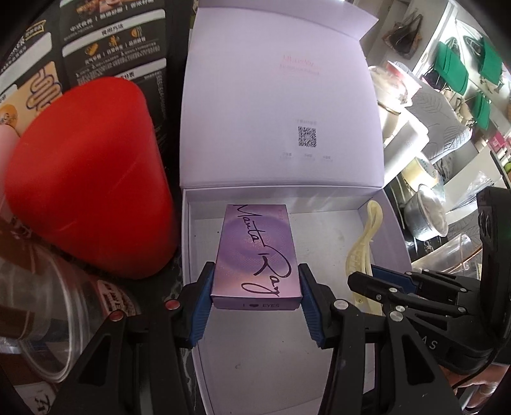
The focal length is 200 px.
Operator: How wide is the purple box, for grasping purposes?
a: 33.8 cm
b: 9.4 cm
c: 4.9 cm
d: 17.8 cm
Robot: c
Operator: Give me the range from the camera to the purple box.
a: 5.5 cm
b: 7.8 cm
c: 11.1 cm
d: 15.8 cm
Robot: c
